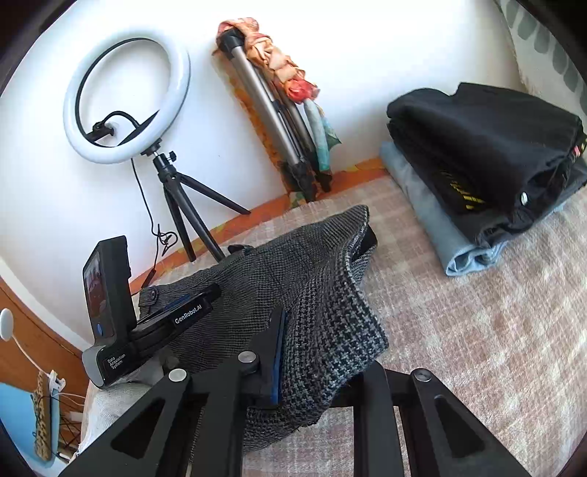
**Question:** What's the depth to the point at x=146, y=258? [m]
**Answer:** Approx. 0.504 m.

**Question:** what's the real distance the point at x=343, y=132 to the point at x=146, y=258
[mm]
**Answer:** Approx. 551 mm.

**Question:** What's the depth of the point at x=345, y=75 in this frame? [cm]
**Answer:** Approx. 27.2 cm.

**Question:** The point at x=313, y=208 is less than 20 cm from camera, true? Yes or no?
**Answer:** No.

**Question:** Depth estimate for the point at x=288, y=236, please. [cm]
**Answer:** Approx. 23.8 cm.

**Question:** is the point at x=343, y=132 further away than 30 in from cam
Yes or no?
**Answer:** No.

